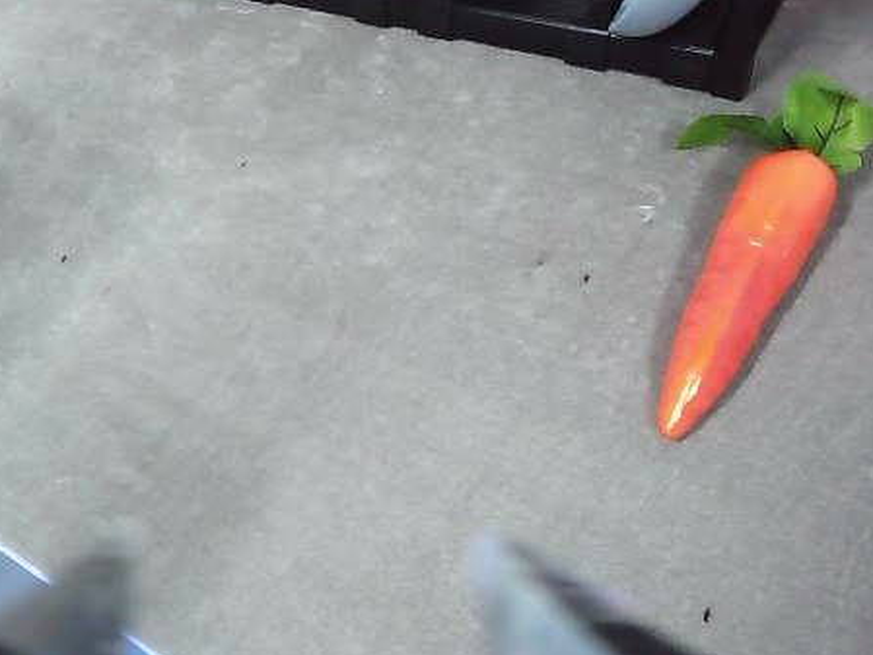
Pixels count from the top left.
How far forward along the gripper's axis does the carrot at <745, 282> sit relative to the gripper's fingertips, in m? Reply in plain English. Looking down the gripper's axis, the fingertips are behind the carrot at <745, 282> by 0.244 meters.
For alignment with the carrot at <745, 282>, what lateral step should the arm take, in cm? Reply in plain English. The left-right offset of the carrot at <745, 282> with respect to the end effector is 18.2 centimeters to the right.
